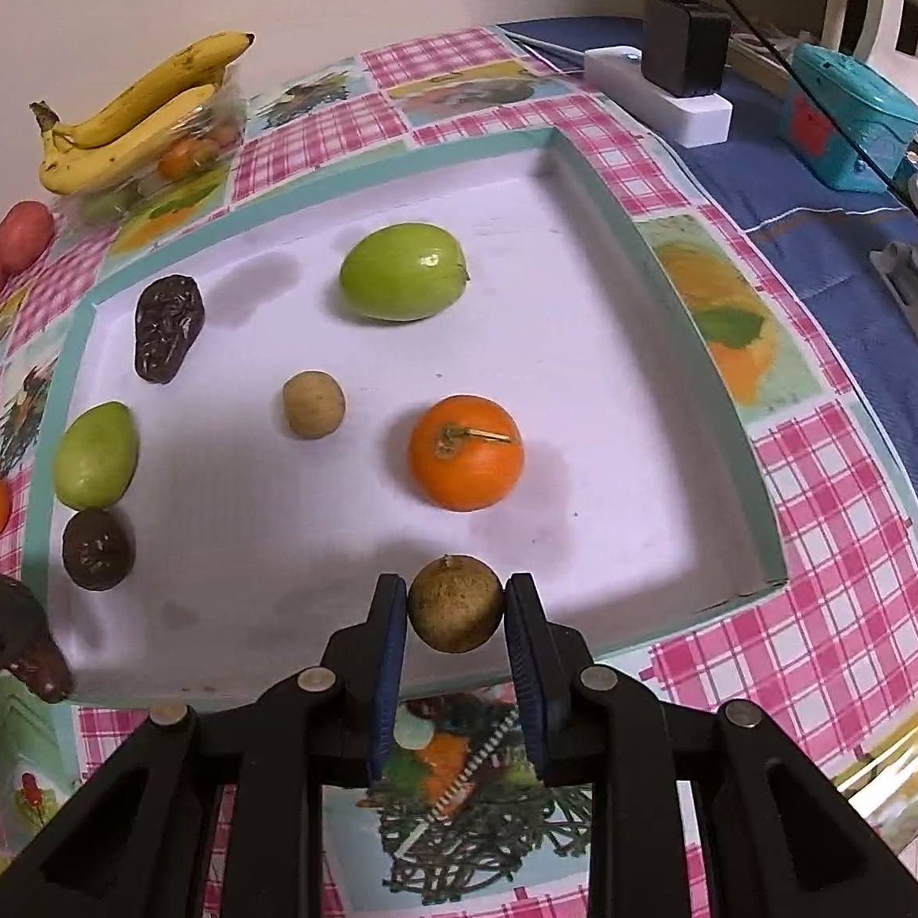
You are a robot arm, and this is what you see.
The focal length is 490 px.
From this camera angle, which side of the small tan fruit at (313, 405) should you search to find the small round brown fruit at (456, 604): left or right? right
Someone behind the camera is looking at the small round brown fruit at (456, 604). Which way should they turn their head to see the small tan fruit at (313, 405), right or left? left
